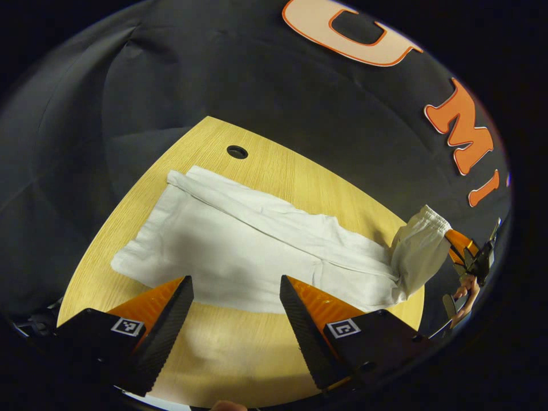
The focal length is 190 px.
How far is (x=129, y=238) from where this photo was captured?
0.632 feet

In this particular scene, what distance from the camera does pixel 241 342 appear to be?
18.7 centimetres

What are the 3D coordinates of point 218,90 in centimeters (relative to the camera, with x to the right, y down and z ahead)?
(-12.9, -36.1, 39.0)

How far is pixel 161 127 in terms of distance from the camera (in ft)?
1.351

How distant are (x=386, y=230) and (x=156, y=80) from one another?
0.947 metres

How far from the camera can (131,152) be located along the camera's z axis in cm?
39.4

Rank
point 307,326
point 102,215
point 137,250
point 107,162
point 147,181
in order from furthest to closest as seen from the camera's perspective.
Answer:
1. point 102,215
2. point 107,162
3. point 147,181
4. point 137,250
5. point 307,326

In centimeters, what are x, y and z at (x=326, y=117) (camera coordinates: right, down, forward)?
(15.7, -27.0, 43.4)

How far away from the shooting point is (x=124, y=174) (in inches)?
16.76

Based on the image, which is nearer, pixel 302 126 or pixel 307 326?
pixel 307 326

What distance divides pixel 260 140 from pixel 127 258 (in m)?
0.512

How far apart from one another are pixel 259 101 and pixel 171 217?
403mm

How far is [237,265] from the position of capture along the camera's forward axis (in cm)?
27.0

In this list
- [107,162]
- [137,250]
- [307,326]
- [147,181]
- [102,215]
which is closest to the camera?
[307,326]

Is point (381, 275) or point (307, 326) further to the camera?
point (381, 275)

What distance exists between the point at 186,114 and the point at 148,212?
1.262ft

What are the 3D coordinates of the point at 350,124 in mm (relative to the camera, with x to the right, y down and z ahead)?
(225, -250, 432)

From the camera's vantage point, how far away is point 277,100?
413 mm

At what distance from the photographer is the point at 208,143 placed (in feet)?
1.373

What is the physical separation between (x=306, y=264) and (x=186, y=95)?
1.841 feet

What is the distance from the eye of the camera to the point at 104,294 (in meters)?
0.126

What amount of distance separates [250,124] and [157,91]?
298 millimetres
